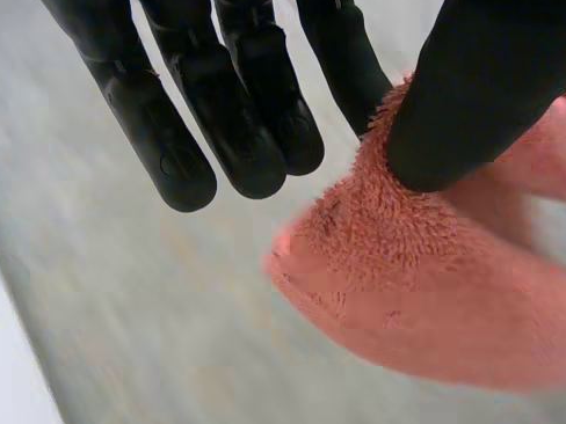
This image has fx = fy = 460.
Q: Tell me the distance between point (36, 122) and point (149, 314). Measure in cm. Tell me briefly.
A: Best guess: 27.1 cm.
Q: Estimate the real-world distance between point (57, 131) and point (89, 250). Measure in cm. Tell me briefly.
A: Roughly 15.2 cm in a straight line.
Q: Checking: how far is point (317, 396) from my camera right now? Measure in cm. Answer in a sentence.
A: It's about 50.2 cm away.
